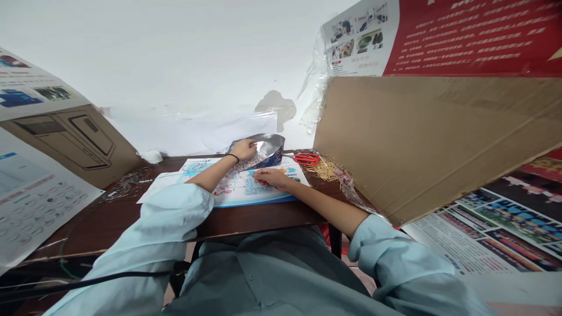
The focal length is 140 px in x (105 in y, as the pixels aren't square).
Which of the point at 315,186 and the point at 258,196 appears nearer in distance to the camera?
the point at 258,196

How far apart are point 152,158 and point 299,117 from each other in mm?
574

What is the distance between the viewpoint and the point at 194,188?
10.15 inches

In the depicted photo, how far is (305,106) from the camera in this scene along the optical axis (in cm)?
49.3

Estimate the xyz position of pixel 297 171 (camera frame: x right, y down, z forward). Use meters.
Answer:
(0.066, 0.058, 0.491)

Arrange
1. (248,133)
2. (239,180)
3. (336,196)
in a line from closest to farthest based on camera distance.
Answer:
(336,196) < (239,180) < (248,133)

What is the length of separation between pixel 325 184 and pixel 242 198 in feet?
0.836

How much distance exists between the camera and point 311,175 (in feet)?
1.544

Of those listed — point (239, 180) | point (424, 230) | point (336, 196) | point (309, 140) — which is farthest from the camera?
point (309, 140)

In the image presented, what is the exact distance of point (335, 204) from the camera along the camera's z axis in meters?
0.302

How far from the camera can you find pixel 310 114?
524 millimetres

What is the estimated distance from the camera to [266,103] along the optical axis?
470 mm

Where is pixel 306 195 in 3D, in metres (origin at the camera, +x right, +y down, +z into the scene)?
(0.063, 0.116, 0.329)

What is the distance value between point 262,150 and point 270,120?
0.520 ft

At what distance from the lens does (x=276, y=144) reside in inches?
22.39

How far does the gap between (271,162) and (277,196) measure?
0.162 m

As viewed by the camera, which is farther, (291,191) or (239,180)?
(239,180)

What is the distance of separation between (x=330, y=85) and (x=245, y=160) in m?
0.428

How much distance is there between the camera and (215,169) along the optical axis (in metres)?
0.329

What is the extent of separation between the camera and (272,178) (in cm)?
35.7

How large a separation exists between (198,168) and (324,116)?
0.510 metres

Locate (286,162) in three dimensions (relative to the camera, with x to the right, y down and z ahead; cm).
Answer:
(2.6, 2.0, 53.4)
